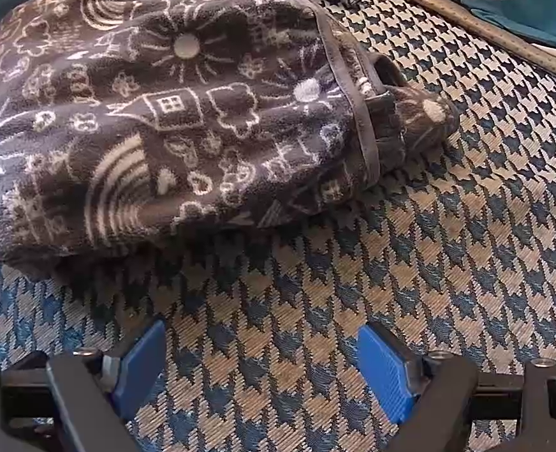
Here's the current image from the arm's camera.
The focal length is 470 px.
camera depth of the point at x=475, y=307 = 253 millimeters
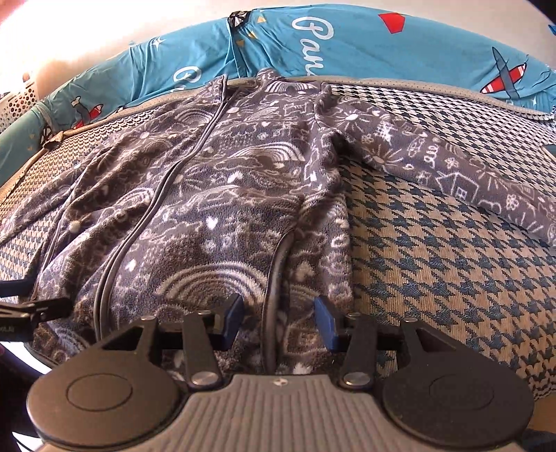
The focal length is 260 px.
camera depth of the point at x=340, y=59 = 431 millimeters
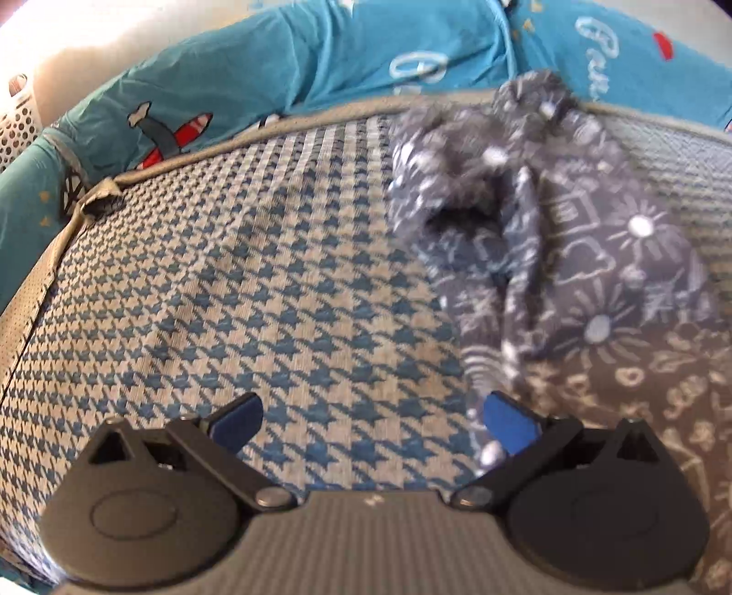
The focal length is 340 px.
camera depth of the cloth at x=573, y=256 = 175 millimeters
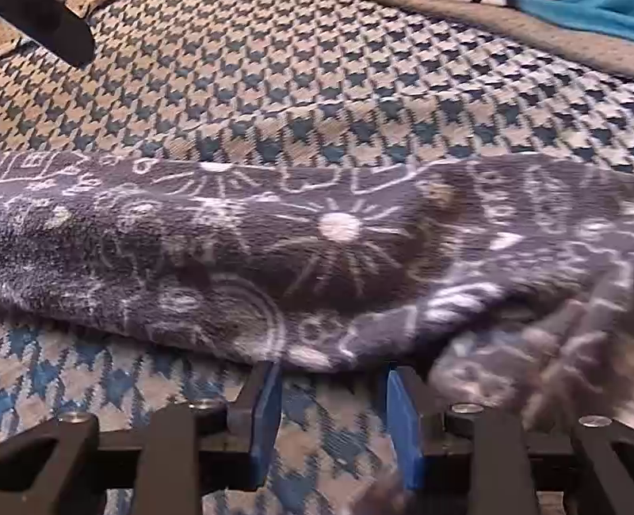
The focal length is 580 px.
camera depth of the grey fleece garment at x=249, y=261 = 222 millimeters
